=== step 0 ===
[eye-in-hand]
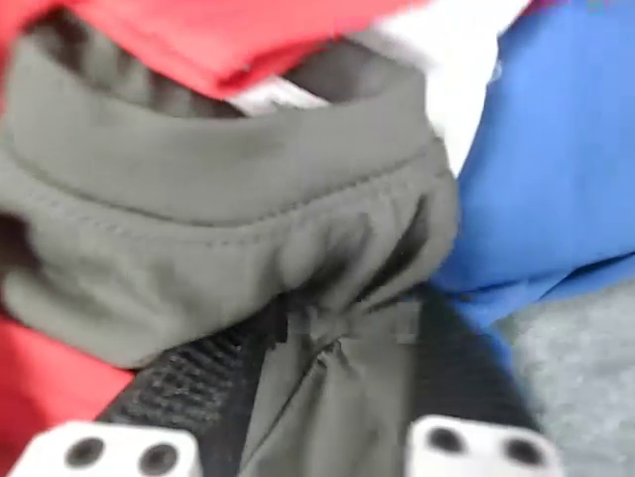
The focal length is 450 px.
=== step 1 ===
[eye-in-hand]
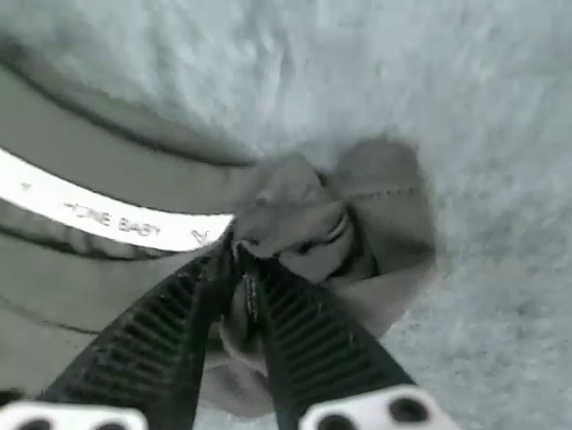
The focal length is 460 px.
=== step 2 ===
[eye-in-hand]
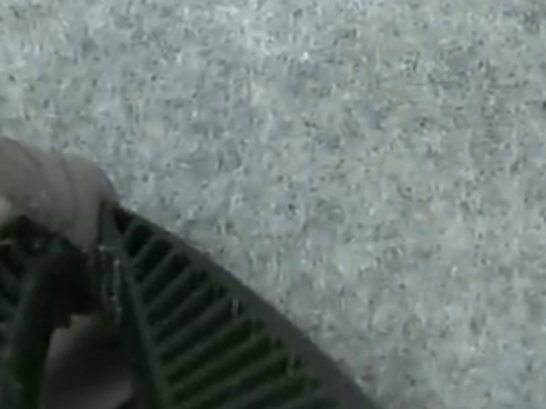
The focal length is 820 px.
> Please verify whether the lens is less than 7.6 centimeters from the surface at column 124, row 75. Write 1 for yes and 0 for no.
0
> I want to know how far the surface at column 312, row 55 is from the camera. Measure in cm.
About 16.4 centimeters
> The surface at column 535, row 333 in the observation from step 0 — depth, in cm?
About 16.2 centimeters
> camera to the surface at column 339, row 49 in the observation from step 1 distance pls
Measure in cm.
About 12.1 centimeters
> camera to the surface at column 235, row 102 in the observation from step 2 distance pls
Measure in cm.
About 16.1 centimeters
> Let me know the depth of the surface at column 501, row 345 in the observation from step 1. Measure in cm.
About 15.4 centimeters
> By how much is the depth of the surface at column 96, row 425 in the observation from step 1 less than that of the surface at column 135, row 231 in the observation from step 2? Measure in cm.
5.7 centimeters
